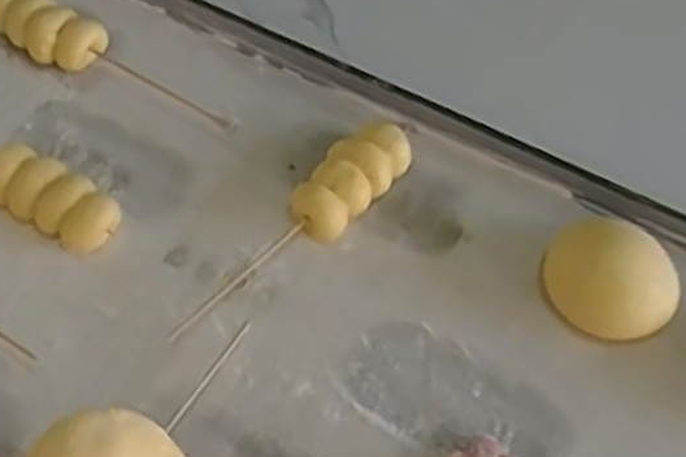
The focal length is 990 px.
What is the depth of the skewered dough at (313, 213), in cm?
53.3
